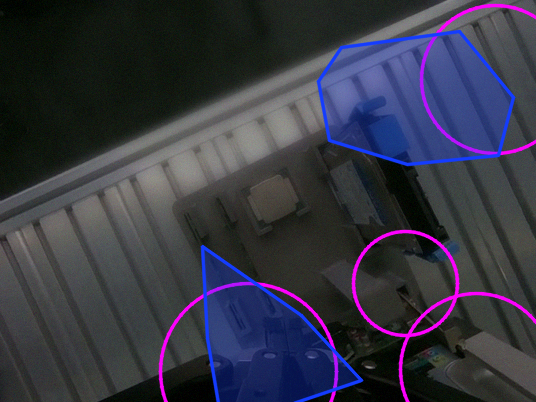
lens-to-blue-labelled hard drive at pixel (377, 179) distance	23.1 cm.
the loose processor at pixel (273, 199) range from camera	35.3 cm.
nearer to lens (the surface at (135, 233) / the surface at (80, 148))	The surface at (135, 233).
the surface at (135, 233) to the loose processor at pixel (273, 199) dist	16.2 cm.
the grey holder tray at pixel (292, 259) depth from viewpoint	36.5 cm.
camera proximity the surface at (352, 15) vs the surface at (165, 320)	The surface at (165, 320).
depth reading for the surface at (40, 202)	37.3 cm.
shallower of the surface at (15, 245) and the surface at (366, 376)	The surface at (366, 376).
